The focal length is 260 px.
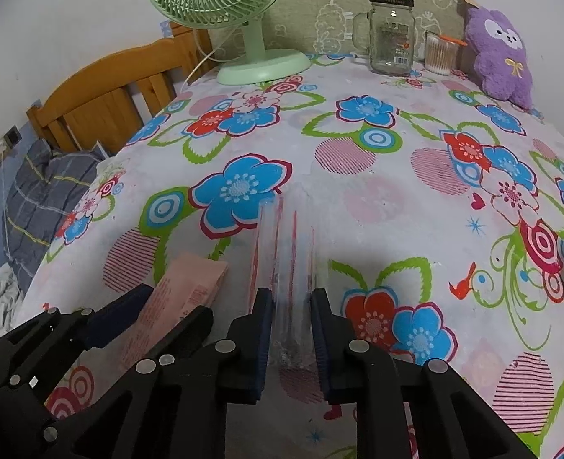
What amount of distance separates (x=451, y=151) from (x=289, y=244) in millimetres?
185

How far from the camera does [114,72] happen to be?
0.50 metres

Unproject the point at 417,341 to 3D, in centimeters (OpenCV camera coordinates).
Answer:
(7.1, 5.8, 11.2)

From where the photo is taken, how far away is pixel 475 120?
237mm

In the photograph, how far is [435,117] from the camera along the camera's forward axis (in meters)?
0.24

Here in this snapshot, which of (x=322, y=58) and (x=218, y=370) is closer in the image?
(x=218, y=370)

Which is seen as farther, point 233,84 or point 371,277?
point 233,84

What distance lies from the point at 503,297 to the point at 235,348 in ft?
0.52

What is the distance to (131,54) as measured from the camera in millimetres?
458

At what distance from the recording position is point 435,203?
166 mm

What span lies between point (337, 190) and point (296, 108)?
0.486ft

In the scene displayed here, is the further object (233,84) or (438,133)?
(233,84)

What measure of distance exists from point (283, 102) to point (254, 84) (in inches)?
4.00

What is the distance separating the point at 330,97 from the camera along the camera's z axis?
291 mm

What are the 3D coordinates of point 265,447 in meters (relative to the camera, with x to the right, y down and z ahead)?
(-0.009, 0.104, 0.090)

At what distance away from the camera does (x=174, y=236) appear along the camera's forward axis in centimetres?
18.1

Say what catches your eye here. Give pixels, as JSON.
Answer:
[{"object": "clear plastic sleeve", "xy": [286, 255]}]

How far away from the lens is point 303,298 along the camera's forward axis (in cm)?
13.1
